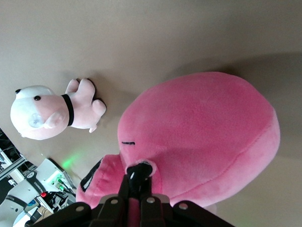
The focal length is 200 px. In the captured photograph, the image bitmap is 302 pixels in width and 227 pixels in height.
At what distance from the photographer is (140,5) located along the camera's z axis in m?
0.283

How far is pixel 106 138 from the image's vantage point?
1.877ft

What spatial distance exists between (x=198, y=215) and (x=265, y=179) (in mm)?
294

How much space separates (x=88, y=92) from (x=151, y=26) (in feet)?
0.730

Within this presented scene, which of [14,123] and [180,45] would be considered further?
[14,123]

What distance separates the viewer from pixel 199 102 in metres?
0.200

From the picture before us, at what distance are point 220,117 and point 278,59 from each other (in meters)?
0.112

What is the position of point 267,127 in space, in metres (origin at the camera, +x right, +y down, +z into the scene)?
(0.109, 0.013, 0.181)

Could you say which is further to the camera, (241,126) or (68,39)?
(68,39)

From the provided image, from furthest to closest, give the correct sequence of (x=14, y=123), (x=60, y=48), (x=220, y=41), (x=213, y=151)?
1. (x=60, y=48)
2. (x=14, y=123)
3. (x=220, y=41)
4. (x=213, y=151)

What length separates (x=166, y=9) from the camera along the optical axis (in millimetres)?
265

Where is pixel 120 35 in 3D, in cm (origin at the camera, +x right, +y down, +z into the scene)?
(-5.1, -13.3, 33.2)

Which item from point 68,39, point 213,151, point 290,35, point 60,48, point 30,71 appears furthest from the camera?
point 30,71

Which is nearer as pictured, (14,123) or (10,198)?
(14,123)

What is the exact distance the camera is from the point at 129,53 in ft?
1.133

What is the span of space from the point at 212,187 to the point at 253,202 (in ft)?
0.921

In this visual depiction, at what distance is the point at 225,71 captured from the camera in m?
0.267

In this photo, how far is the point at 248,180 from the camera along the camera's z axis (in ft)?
0.603

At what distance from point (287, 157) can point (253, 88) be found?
14.8 centimetres

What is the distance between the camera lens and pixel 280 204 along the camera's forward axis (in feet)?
1.130

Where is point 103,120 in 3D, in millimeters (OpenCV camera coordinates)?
(-128, 18, 525)

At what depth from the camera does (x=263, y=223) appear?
0.398 metres

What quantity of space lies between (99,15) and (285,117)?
32.8cm
